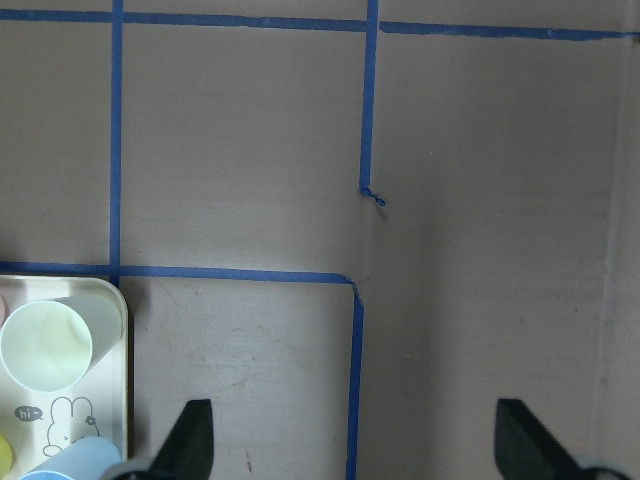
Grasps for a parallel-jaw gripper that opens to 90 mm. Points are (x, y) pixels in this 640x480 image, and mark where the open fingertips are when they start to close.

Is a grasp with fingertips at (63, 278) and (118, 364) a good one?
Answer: Yes

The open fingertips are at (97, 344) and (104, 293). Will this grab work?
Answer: No

